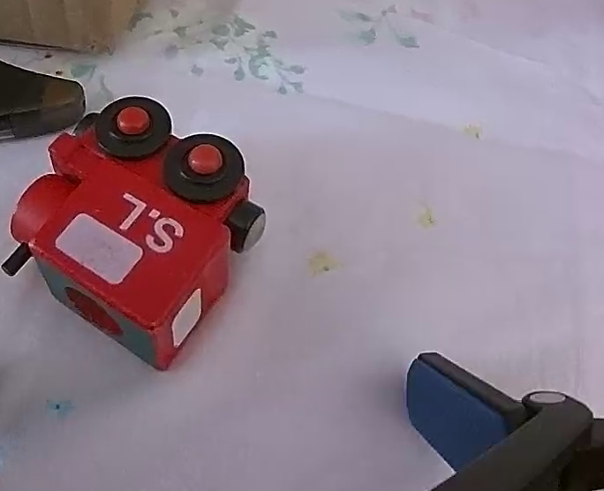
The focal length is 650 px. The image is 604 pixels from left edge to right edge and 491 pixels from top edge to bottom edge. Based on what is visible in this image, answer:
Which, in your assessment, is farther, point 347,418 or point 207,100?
point 207,100

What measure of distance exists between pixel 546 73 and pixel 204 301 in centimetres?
15.8

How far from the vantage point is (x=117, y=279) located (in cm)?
13.1

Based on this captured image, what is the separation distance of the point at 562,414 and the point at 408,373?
5.6 centimetres

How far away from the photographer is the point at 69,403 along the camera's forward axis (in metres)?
0.141

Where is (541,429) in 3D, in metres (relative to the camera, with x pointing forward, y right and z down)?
(0.086, 0.034, 0.026)

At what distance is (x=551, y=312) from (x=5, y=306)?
0.475 feet

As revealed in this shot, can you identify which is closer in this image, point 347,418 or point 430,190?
point 347,418

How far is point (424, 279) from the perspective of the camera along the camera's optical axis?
6.85 inches

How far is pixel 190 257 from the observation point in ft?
0.446

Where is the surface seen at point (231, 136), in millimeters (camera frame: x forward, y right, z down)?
(189, -20, -32)

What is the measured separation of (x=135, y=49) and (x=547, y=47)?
0.156 meters

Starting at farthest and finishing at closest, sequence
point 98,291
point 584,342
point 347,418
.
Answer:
point 584,342
point 347,418
point 98,291

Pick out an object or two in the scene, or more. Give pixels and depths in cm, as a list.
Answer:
- red wooden toy train [134,234]: 13.6 cm
- pink floral tablecloth [395,126]: 20.1 cm

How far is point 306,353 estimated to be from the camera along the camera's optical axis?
0.158m

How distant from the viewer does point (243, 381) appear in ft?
0.497

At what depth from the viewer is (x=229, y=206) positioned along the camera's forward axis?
0.484ft

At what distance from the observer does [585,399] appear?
0.532 ft
